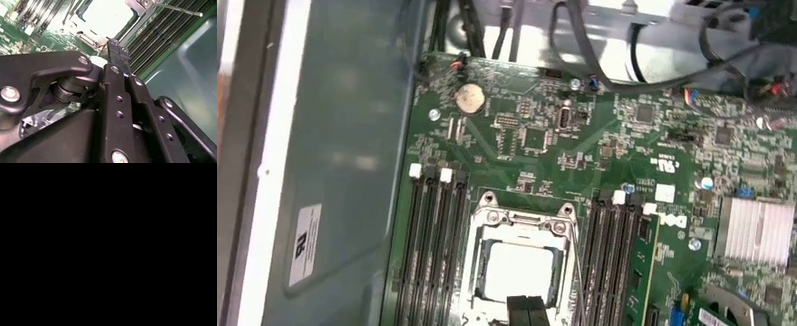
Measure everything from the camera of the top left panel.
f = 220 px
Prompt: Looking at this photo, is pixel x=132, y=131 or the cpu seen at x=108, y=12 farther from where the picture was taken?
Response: Of pixel x=132, y=131 and the cpu seen at x=108, y=12, the more distant from the viewpoint is the cpu seen at x=108, y=12.

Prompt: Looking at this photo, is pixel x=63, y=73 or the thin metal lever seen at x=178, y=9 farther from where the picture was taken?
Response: Of pixel x=63, y=73 and the thin metal lever seen at x=178, y=9, the more distant from the viewpoint is the thin metal lever seen at x=178, y=9.

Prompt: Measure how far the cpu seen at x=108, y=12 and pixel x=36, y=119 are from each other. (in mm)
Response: The estimated distance from pixel x=36, y=119 to the cpu seen at x=108, y=12 is 201 millimetres.

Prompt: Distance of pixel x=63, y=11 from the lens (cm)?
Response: The z-distance from the camera to pixel x=63, y=11 is 22.4 centimetres.

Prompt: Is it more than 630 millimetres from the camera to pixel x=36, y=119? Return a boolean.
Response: false

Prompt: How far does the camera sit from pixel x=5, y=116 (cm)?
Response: Pixel x=5, y=116 appears at a camera distance of 6.4 centimetres.

